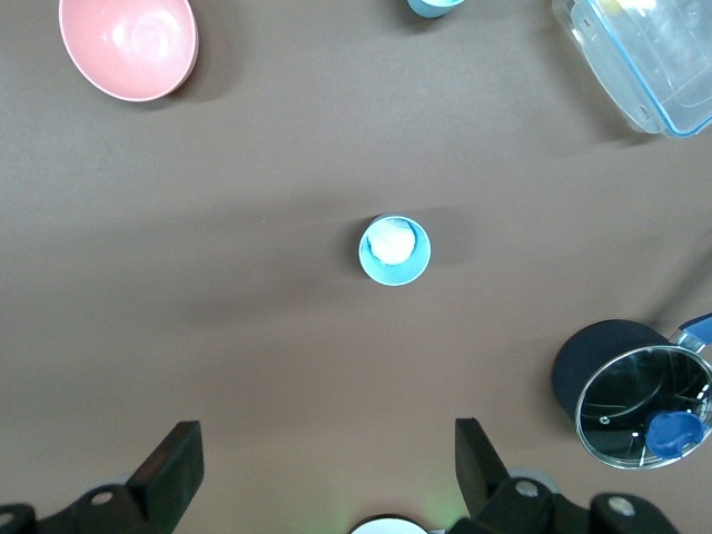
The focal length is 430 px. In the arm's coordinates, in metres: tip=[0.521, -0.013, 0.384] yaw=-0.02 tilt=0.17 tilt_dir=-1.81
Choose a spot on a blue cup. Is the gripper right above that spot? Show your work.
Blue cup: at (393, 250)
Spot straight below the gripper: (358, 228)
Error right in the picture ≈ 0.043 m
Error up in the picture ≈ -0.027 m
Picture right, in the arm's axes = (cos(yaw), sin(yaw)) = (cos(-0.02), sin(-0.02)) = (1.000, -0.020)
Picture up, in the arm's axes = (-sin(yaw), cos(yaw)) = (0.020, 1.000)
Move = error right × picture right + error up × picture up = 0.043 × (1.000, -0.020) + (-0.027) × (0.020, 1.000) = (0.042, -0.028) m
Goal = tip + move = (0.521, -0.013) + (0.042, -0.028) = (0.563, -0.041) m
Length of the move = √(0.042² + (-0.028)²) = 0.050 m
Lined up (within 0.02 m)? 0.050 ≥ 0.02, so no
